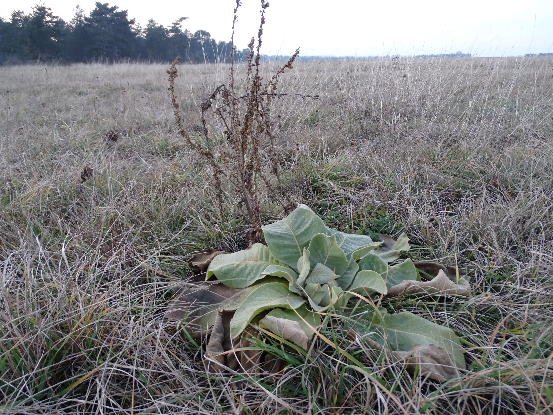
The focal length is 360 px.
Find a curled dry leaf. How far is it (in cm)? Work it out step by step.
Pixel: (435, 283)
Endpoints: (389, 289), (466, 280)
Apparent size = √((466 - 389)² + (289 - 280)²) = 78 px
Real size ≈ 14.7 cm
Depth = focal length × real size / apparent size = 360 × 14.7 / 78 = 67.8 cm
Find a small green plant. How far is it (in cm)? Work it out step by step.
Pixel: (327, 289)
Endpoints: (208, 269), (466, 293)
Apparent size = √((466 - 208)² + (293 - 269)²) = 259 px
Real size ≈ 48.5 cm
Depth = focal length × real size / apparent size = 360 × 48.5 / 259 = 67.4 cm
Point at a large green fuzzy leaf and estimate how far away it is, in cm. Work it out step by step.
Pixel: (413, 333)
Endpoints: (359, 320), (462, 348)
Apparent size = √((462 - 359)² + (348 - 320)²) = 107 px
Real size ≈ 17.6 cm
Depth = focal length × real size / apparent size = 360 × 17.6 / 107 = 59.2 cm
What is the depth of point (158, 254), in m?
0.839
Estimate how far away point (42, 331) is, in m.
0.558
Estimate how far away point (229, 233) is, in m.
0.910
